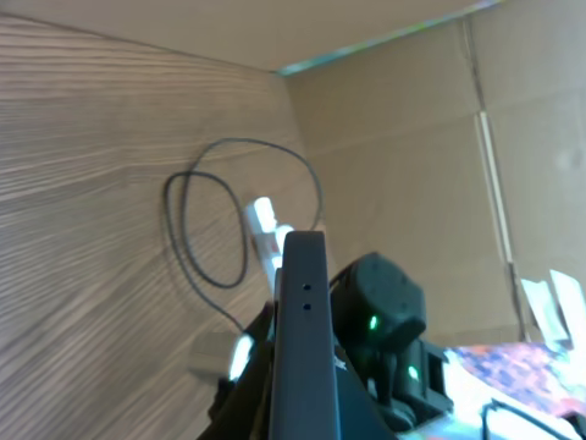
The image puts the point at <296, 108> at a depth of 104.7 centimeters.
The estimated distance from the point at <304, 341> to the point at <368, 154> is 97.0 centimeters.
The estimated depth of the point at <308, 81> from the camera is 101.6 centimeters.
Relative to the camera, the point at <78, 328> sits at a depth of 37.2 centimeters.
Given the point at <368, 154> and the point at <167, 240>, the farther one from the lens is the point at <368, 154>.
